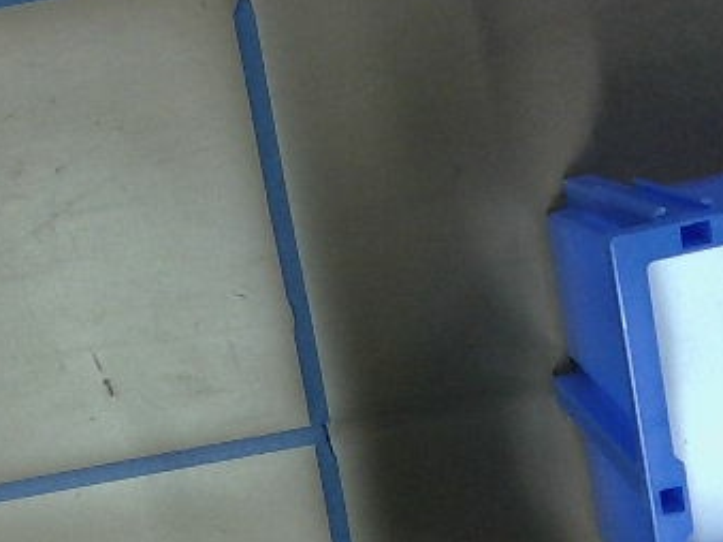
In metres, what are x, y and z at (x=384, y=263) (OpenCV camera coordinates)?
(0.011, -0.004, 0.486)

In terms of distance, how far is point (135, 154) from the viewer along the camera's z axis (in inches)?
18.36

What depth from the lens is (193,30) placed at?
458 mm

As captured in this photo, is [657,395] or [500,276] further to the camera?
[500,276]

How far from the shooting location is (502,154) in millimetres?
480

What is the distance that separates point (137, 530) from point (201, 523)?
0.111 feet

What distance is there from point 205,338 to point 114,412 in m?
0.062

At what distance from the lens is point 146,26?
1.494ft

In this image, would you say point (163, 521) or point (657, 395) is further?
point (163, 521)

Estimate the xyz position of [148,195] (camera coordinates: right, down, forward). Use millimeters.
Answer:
(-103, -37, 471)

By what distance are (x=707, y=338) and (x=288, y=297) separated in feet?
0.652

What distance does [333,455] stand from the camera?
50.3cm

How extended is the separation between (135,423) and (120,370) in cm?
2.9

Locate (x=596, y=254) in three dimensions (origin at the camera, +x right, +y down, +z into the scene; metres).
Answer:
(0.098, -0.007, 0.428)

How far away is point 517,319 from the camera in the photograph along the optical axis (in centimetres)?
49.6

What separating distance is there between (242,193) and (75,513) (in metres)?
0.189

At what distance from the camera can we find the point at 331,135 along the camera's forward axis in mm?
472

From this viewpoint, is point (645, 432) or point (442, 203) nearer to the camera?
point (645, 432)

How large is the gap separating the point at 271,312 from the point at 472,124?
0.132 m

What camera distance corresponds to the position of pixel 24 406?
48.6 cm

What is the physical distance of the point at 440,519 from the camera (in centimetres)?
51.4
